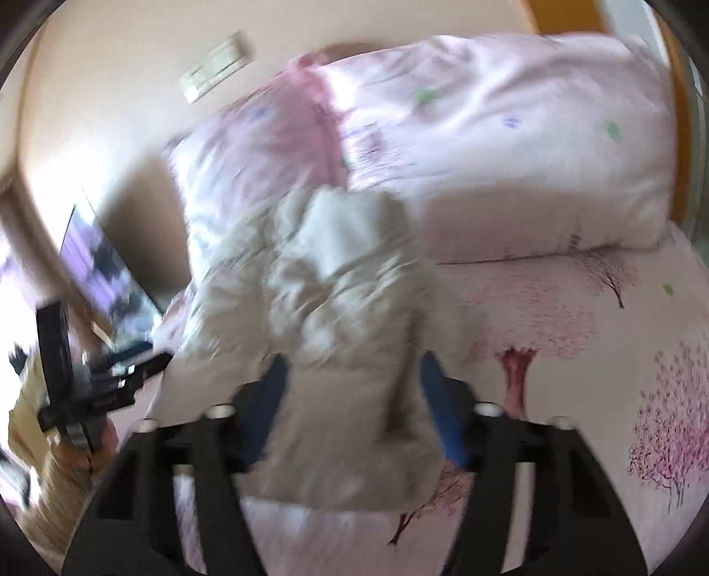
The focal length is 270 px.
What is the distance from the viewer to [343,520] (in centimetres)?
17.5

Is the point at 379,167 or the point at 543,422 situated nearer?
the point at 543,422

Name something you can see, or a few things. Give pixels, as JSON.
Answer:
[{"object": "pale switch plate", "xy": [217, 67]}, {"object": "beige wall", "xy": [111, 89]}]

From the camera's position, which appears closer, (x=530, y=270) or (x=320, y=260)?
(x=320, y=260)

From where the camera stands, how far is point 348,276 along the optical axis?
181 millimetres

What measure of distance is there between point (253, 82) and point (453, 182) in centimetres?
45.0

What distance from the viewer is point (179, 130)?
0.512 meters

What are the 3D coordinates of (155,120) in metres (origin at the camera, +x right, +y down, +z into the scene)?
(-0.543, -0.459, 0.495)

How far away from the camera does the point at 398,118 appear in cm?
31.2

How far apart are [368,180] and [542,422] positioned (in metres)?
0.379

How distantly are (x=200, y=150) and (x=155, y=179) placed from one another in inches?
13.77

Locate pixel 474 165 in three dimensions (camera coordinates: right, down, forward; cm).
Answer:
(14.7, -14.9, 28.5)

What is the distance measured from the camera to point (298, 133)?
1.334 feet

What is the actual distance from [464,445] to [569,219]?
33.9 centimetres

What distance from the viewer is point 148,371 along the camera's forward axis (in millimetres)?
189

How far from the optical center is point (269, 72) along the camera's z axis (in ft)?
1.301

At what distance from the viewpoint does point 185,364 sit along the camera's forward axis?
183 millimetres

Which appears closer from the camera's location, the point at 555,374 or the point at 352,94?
the point at 555,374
